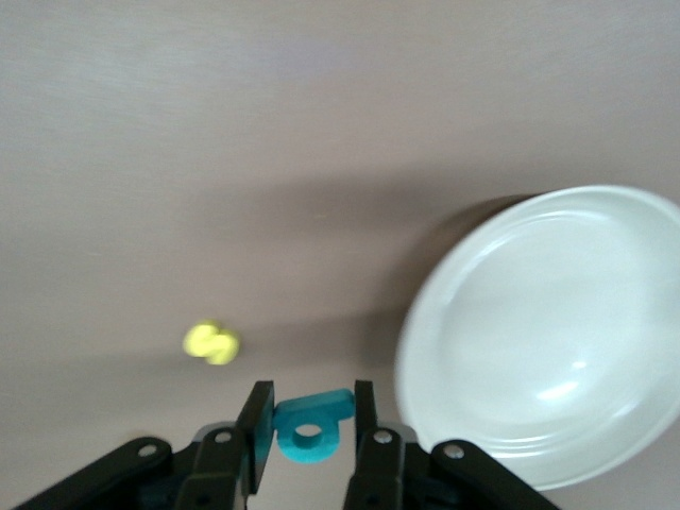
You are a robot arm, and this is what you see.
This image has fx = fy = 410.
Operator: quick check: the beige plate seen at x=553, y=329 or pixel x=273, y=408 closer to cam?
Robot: pixel x=273, y=408
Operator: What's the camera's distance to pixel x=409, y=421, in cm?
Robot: about 23.5 centimetres
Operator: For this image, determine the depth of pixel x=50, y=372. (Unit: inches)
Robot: about 8.8 inches
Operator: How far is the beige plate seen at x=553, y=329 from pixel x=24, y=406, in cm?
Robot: about 31.4 centimetres
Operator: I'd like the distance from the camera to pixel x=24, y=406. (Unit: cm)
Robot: about 22.8 centimetres
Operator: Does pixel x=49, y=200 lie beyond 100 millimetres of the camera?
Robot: yes
